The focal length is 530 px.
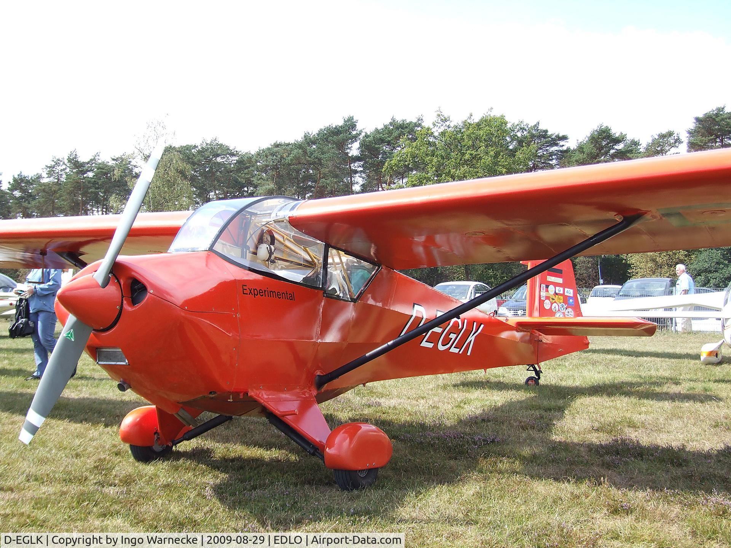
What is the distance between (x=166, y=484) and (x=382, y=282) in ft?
8.33

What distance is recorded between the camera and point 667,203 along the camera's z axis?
3660 mm

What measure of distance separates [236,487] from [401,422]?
101 inches

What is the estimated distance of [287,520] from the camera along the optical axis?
330 cm

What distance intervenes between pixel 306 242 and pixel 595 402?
15.8 ft

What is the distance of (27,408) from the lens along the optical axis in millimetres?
6219

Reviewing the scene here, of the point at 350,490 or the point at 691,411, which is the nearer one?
the point at 350,490

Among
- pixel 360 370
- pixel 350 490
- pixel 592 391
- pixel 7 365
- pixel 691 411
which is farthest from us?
pixel 7 365

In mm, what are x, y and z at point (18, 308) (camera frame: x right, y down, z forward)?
(-5540, 549, 8406)

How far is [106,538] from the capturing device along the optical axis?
2996mm

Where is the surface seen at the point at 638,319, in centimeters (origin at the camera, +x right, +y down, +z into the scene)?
(320, 53, 617)

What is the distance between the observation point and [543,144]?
53.6 m

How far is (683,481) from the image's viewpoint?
159 inches

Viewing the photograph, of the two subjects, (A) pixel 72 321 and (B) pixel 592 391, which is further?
(B) pixel 592 391

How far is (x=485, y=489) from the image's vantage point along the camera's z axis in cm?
389

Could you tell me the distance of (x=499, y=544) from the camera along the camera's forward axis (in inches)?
119

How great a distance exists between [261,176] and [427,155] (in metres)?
14.1

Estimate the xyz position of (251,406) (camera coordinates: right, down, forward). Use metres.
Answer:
(-0.87, 1.00, 3.99)

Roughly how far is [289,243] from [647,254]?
39341 millimetres

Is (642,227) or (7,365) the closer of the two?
(642,227)

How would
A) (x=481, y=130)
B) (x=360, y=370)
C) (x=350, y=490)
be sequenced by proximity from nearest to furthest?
1. (x=350, y=490)
2. (x=360, y=370)
3. (x=481, y=130)

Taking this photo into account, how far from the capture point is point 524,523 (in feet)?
10.8

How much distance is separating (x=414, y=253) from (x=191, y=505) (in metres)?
2.86
